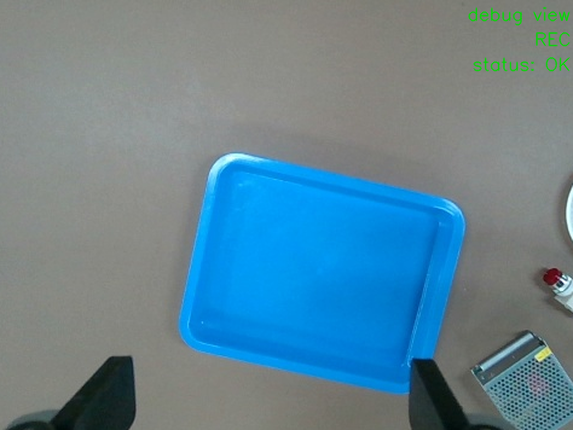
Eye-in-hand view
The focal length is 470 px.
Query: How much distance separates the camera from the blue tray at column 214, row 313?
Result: 64.0 cm.
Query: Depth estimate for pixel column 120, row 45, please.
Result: 61.1 cm.
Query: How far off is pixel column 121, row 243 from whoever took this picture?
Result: 63.5 cm.
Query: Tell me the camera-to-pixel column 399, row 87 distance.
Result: 61.0 cm.
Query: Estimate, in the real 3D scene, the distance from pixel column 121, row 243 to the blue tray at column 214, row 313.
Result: 15.6 cm.
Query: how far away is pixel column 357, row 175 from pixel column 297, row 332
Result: 22.7 cm.
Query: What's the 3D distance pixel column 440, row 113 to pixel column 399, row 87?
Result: 6.4 cm.
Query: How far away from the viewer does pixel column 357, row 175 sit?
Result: 62.1 cm.
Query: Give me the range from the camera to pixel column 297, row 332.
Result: 64.0 cm.
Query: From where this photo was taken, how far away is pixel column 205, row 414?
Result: 65.5 cm.
